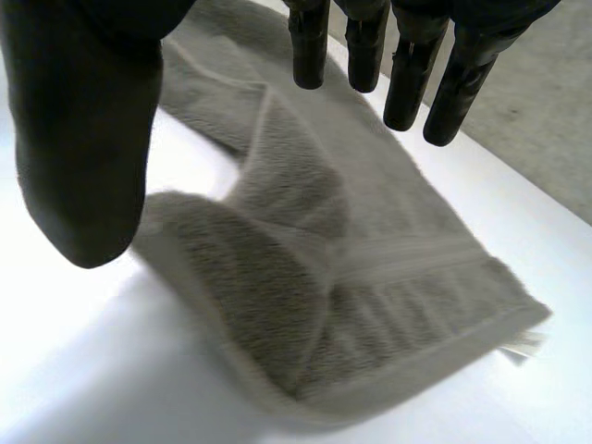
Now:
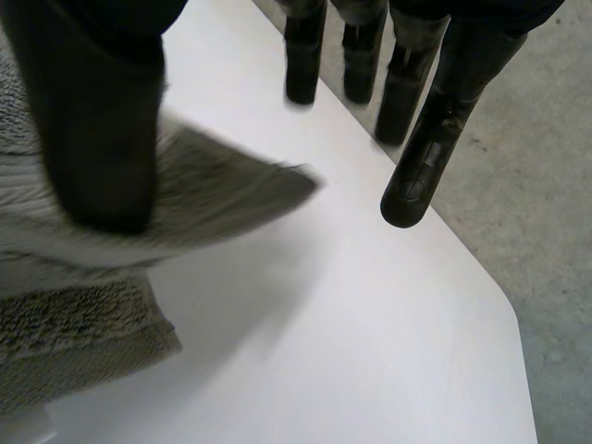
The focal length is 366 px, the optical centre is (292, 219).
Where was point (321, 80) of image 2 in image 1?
[471, 138]
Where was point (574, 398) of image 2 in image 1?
out of view
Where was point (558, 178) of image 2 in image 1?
out of view
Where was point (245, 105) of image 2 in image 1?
[453, 186]
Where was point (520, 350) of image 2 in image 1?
out of view
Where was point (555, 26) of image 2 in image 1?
out of view
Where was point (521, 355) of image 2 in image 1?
out of view
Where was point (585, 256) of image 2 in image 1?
out of view
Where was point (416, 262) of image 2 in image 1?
out of view
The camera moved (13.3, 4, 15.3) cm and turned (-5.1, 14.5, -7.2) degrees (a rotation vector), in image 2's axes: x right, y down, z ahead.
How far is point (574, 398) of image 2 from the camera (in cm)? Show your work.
In image 1: out of view, so can't triangulate
Estimated depth ≈ 57.5 cm
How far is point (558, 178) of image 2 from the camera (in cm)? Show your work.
In image 1: out of view, so can't triangulate
Estimated depth ≈ 49.3 cm
